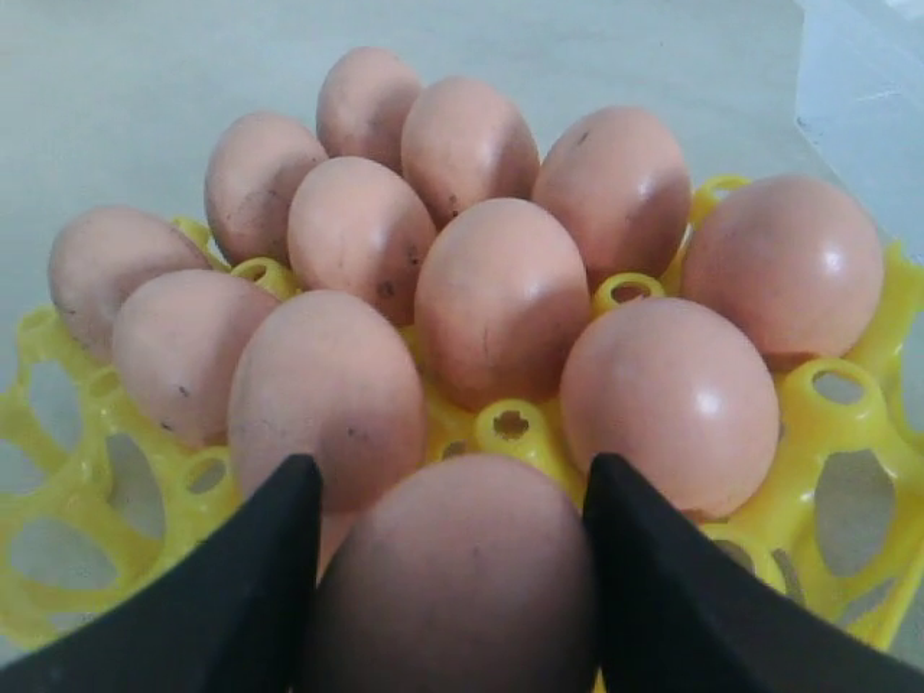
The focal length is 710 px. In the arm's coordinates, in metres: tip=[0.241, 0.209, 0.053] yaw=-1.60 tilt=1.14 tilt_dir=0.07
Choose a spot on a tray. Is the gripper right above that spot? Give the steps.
Tray: at (485, 419)
Spot straight below the gripper: (456, 504)
Error right in the picture ≈ 0.003 m
Error up in the picture ≈ 0.030 m
Picture right, in the arm's axes = (cos(yaw), sin(yaw)) = (cos(-1.60), sin(-1.60)) = (-0.029, -1.000)
Picture up, in the arm's axes = (-sin(yaw), cos(yaw)) = (1.000, -0.029)
Move = error right * picture right + error up * picture up = 0.003 * (-0.029, -1.000) + 0.030 * (1.000, -0.029) = (0.030, -0.004) m
Goal = tip + move = (0.241, 0.209) + (0.030, -0.004) = (0.271, 0.205) m
Distance to move = sqrt(0.030^2 + (-0.004)^2) = 0.030 m
Lined up (within 0.02 m)? 0.030 >= 0.02, so no
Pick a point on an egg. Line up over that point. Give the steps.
Egg: at (455, 599)
Spot straight below the gripper: (456, 504)
Error right in the picture ≈ 0.004 m
Error up in the picture ≈ -0.024 m
Picture right, in the arm's axes = (cos(yaw), sin(yaw)) = (cos(-1.60), sin(-1.60)) = (-0.029, -1.000)
Picture up, in the arm's axes = (-sin(yaw), cos(yaw)) = (1.000, -0.029)
Move = error right * picture right + error up * picture up = 0.004 * (-0.029, -1.000) + (-0.024) * (1.000, -0.029) = (-0.024, -0.003) m
Goal = tip + move = (0.241, 0.209) + (-0.024, -0.003) = (0.217, 0.206) m
Distance to move = sqrt((-0.024)^2 + (-0.003)^2) = 0.024 m
Lined up before moving (within 0.02 m)? 0.024 >= 0.02, so no
